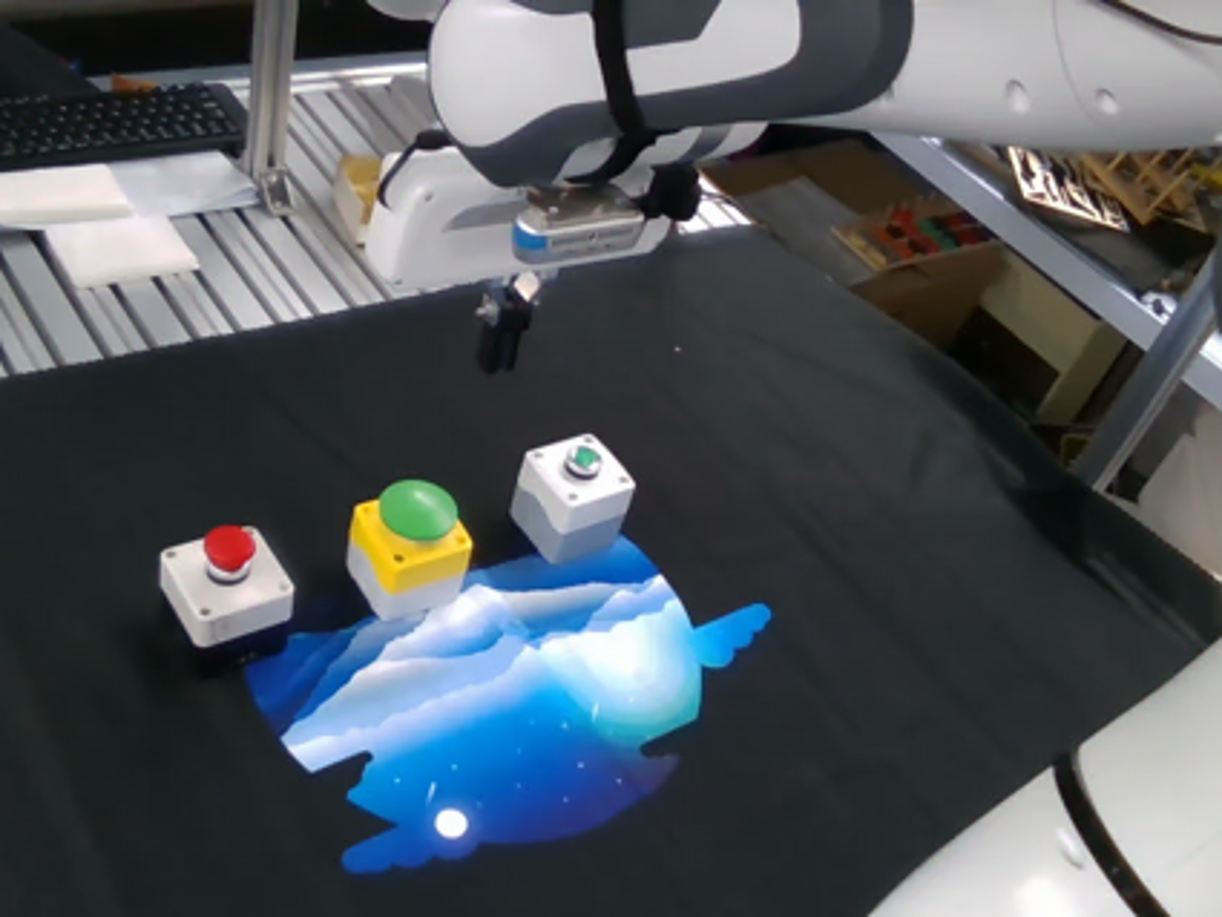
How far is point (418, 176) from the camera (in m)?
0.722
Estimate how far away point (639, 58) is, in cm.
51.0
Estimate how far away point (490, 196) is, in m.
0.743
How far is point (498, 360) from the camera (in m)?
0.862
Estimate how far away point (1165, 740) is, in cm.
46.3
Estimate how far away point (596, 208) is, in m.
0.801
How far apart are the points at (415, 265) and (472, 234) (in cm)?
3.9
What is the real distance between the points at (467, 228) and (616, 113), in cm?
24.1
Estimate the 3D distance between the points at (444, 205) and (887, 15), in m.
0.340
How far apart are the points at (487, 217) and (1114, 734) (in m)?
0.449
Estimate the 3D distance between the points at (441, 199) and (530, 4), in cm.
19.1
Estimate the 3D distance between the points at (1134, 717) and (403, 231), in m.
0.456
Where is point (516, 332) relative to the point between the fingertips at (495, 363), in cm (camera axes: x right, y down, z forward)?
1.5, -1.8, -2.5
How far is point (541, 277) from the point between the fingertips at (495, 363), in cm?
7.8
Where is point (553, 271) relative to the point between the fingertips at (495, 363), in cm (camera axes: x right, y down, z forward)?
4.0, -5.3, -4.9
